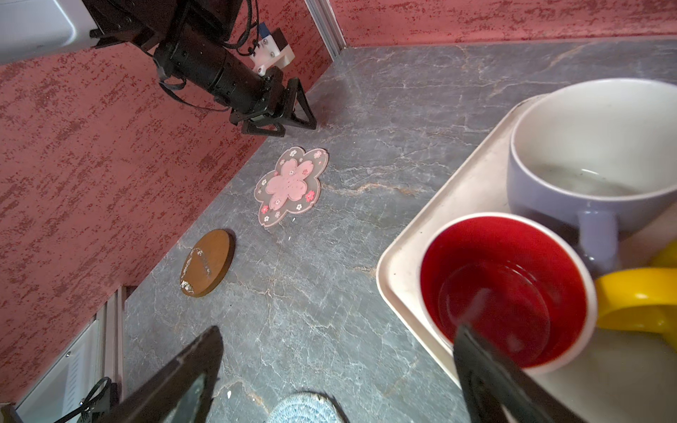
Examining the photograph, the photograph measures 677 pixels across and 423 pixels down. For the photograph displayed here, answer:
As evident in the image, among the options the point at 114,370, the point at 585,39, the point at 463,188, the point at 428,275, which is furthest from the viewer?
the point at 114,370

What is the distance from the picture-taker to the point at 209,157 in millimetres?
532

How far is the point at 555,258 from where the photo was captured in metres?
0.14

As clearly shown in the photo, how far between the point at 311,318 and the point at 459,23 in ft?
1.56

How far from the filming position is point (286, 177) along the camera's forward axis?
423 mm

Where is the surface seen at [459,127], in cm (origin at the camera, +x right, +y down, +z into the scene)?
(16.0, -9.3, 30.2)

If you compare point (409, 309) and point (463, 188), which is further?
point (463, 188)

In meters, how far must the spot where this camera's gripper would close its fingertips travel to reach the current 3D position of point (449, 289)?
0.15

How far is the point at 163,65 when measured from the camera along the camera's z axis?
26.4cm

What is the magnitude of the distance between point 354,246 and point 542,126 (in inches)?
7.87

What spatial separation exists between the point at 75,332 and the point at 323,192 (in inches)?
23.90

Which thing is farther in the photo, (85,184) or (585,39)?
(85,184)

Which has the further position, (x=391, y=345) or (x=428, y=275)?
(x=391, y=345)

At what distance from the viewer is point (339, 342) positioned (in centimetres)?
24.2

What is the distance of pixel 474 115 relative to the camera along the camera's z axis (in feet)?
0.98

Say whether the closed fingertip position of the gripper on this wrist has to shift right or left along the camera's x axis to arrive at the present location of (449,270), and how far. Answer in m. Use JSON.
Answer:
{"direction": "right", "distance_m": 0.099}

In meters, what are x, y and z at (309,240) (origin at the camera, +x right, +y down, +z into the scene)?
(-0.034, 0.046, 0.327)

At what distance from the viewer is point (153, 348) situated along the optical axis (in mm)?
369

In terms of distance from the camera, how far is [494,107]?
11.50 inches

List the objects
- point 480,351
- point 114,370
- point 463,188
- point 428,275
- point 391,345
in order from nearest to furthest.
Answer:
point 480,351 → point 428,275 → point 391,345 → point 463,188 → point 114,370

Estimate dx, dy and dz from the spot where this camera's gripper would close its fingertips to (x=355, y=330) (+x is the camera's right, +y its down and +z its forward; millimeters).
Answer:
(23, 68, 146)

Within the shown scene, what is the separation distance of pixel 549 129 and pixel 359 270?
204 millimetres

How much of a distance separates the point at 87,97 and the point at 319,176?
39.4cm

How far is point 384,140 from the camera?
355mm

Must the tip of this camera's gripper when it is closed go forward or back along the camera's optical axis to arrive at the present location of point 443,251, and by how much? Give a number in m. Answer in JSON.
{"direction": "forward", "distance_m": 0.082}

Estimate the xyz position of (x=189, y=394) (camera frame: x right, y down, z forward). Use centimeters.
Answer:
(-4.9, 6.1, 8.1)

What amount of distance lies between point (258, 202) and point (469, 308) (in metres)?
0.35
